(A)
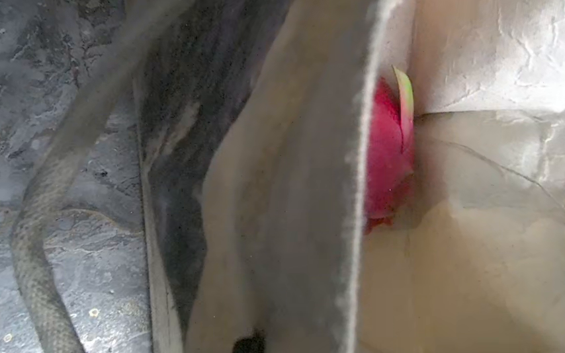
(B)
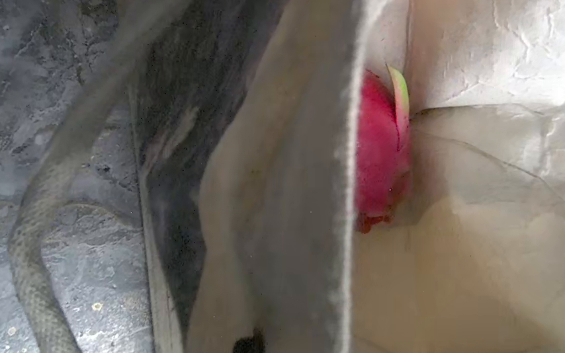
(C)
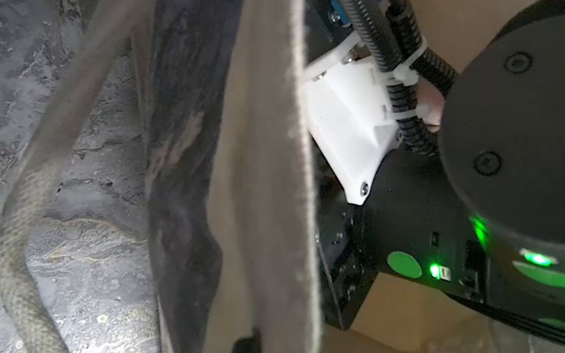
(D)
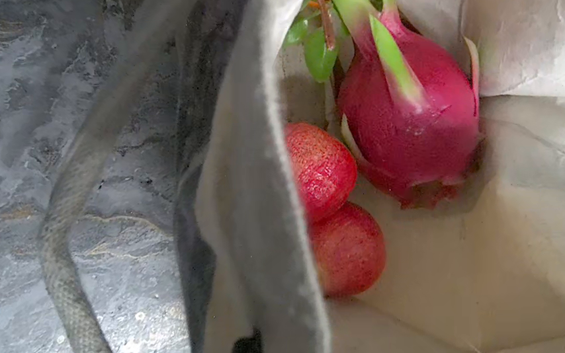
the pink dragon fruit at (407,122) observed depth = 24.3 cm.
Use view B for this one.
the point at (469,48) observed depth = 28.1 cm.
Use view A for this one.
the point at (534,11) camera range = 23.1 cm.
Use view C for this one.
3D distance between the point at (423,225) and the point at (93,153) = 20.0 cm.
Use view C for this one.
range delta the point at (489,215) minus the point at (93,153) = -17.0 cm.
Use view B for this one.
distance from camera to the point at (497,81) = 27.8 cm.
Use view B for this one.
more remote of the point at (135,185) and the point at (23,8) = The point at (135,185).
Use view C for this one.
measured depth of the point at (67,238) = 27.0 cm.
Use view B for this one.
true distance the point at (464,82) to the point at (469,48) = 2.3 cm.
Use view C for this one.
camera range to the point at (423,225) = 17.9 cm.
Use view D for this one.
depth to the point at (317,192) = 24.9 cm.
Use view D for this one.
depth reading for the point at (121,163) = 27.1 cm.
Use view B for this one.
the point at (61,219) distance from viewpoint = 26.4 cm.
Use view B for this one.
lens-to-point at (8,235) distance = 25.2 cm.
